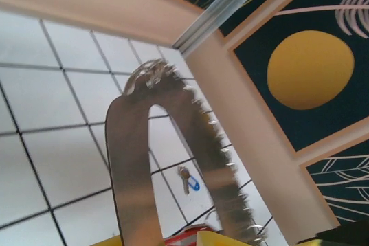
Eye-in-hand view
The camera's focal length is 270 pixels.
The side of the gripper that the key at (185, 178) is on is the right.
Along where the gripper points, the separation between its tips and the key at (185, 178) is 14 inches.
